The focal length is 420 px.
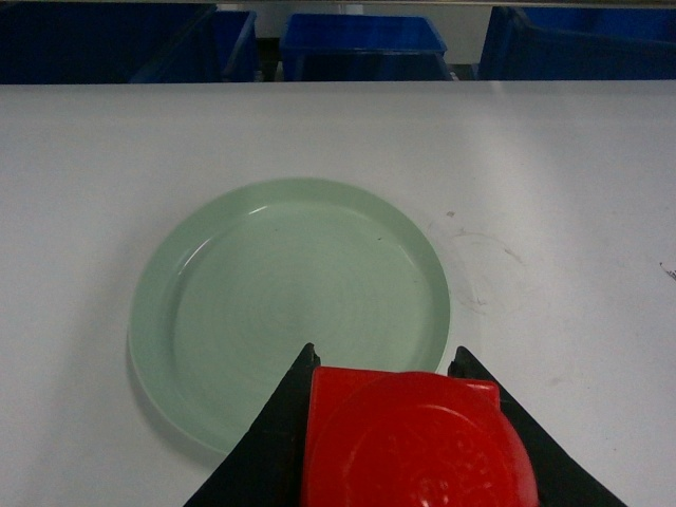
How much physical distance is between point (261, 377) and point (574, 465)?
190mm

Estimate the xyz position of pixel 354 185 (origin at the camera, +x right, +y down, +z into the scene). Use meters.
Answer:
(0.005, -0.053, 0.297)

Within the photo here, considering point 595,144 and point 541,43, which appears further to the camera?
point 541,43

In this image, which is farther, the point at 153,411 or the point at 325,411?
the point at 153,411

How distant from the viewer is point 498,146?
1.192ft

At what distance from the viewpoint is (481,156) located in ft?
1.160

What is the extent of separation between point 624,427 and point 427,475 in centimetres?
22.9

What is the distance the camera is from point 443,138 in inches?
14.41

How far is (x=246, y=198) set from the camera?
29.6 centimetres

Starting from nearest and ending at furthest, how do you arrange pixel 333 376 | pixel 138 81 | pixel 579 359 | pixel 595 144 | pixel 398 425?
pixel 398 425 < pixel 333 376 < pixel 579 359 < pixel 595 144 < pixel 138 81

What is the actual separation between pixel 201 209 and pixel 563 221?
259 mm

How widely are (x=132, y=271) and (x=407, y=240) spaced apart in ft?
0.592

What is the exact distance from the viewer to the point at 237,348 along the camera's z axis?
0.244 meters

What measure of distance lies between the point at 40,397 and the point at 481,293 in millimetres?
260

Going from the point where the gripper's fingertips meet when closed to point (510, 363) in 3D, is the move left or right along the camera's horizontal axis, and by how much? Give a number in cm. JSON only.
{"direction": "right", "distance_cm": 8.6}

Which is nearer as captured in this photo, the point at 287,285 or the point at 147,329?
the point at 147,329

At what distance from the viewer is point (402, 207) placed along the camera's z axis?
315 millimetres

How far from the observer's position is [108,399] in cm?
22.5

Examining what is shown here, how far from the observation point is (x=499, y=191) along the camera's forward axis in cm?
32.9

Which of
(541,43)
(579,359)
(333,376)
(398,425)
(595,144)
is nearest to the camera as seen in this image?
(398,425)

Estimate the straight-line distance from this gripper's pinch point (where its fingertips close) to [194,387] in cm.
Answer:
16.1

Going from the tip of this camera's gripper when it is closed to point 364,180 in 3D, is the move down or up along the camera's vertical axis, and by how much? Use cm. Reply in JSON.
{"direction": "up", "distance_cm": 8.6}

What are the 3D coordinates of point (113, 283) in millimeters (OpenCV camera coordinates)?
(-148, 14, 268)

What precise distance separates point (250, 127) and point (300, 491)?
1.130ft

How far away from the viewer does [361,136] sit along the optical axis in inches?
14.27

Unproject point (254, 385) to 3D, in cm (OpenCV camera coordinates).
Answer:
(-5.1, 6.8, 23.2)

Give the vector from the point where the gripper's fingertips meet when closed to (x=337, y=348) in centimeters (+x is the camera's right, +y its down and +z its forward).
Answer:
(-1.4, 2.7, 14.5)
